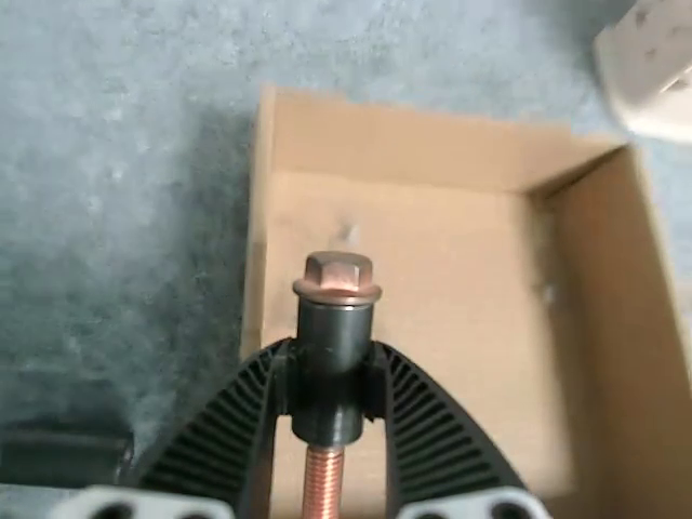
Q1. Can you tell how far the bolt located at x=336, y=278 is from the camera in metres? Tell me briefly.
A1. It's about 0.109 metres away.

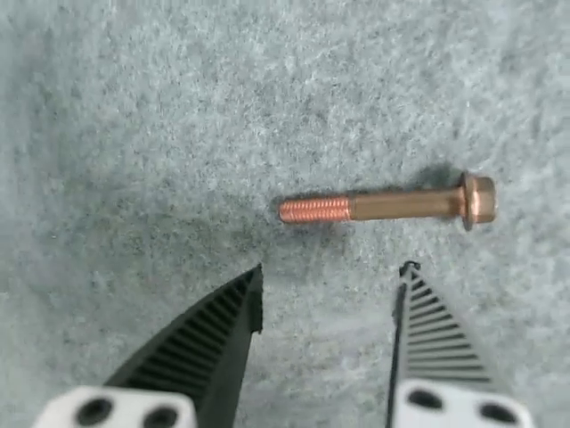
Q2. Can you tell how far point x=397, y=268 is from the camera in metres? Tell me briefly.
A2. It's about 0.152 metres away.

